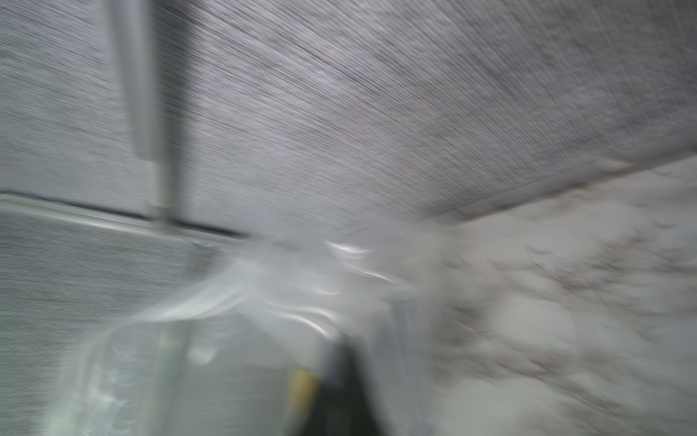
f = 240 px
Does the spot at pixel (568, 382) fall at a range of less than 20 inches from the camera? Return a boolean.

true

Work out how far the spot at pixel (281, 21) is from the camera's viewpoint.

6.6 inches

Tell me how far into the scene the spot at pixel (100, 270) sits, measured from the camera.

25.0 inches

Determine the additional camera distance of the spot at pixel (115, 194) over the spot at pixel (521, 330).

8.8 inches

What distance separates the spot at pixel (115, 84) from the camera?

8.5 inches

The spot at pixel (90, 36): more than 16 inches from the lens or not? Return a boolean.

false

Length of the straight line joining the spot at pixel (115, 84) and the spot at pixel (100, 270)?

25.5 inches

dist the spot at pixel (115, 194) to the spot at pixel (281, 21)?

23.3 inches

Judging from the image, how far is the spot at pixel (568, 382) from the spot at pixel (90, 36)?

21.6 inches

